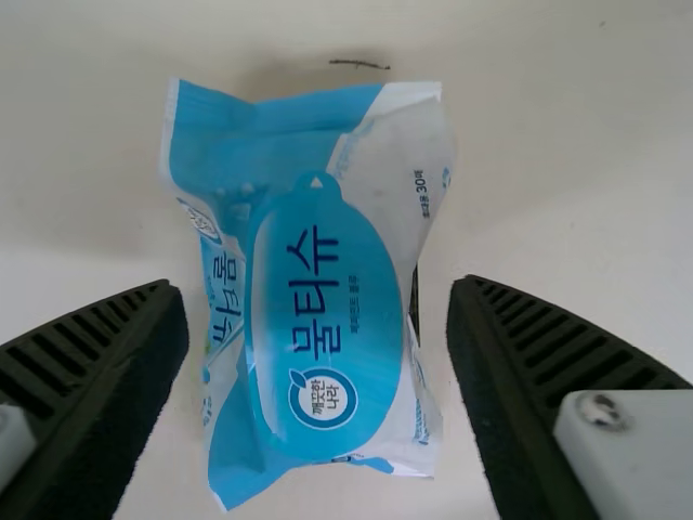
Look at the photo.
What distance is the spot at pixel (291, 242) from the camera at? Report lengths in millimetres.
It's about 107 millimetres away.
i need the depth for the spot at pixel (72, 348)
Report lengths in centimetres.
Close to 8.7 centimetres.
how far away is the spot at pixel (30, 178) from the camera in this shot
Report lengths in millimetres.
Around 146 millimetres.
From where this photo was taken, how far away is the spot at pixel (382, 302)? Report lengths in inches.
The camera is 4.3 inches from the spot at pixel (382, 302).
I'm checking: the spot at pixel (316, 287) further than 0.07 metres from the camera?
Yes.
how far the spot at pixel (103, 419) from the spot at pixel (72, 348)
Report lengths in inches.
roughly 0.8 inches
